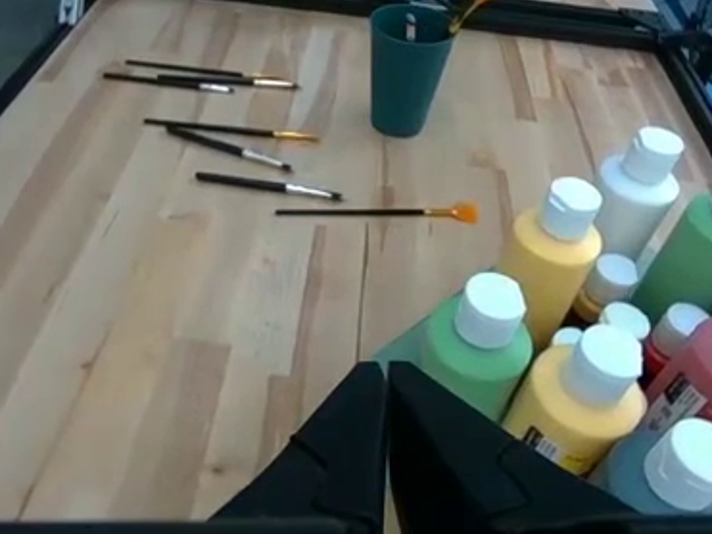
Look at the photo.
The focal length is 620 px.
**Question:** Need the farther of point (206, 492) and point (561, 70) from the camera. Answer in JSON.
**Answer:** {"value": "point (561, 70)"}

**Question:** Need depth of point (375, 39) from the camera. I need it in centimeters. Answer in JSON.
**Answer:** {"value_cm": 57.6}

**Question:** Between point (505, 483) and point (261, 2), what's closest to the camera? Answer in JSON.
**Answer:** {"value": "point (505, 483)"}

